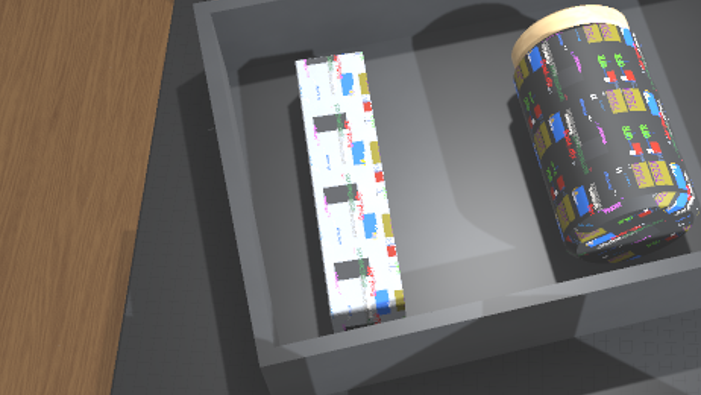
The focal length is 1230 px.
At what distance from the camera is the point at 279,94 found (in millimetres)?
881

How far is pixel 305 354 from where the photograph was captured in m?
0.716

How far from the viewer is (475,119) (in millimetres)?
862

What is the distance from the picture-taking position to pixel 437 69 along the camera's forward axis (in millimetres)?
883

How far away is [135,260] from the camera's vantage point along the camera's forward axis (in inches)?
32.80

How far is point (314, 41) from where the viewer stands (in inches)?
34.65

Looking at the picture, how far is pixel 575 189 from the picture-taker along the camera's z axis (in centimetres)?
75.2

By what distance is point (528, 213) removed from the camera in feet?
2.713
